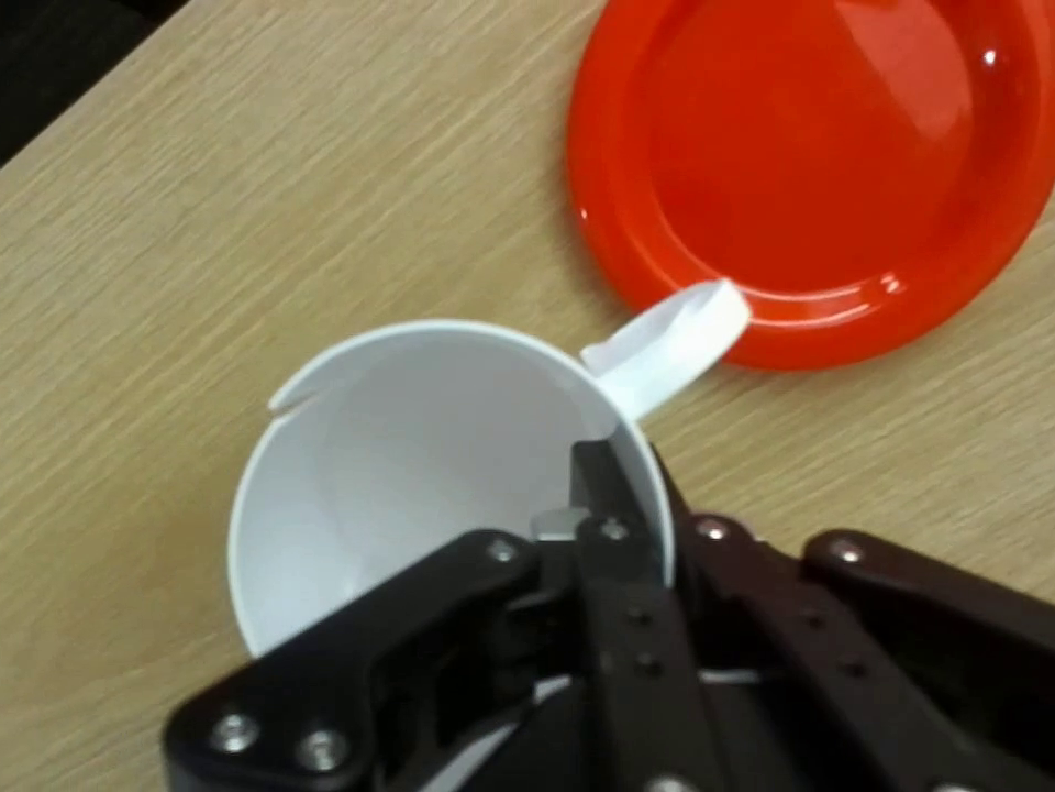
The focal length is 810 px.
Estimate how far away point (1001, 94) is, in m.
0.225
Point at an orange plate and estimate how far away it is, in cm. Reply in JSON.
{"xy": [820, 139], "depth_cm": 23.5}
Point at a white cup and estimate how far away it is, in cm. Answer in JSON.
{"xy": [434, 414], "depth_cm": 18.9}
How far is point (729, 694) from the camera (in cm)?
9.4
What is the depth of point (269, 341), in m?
0.263
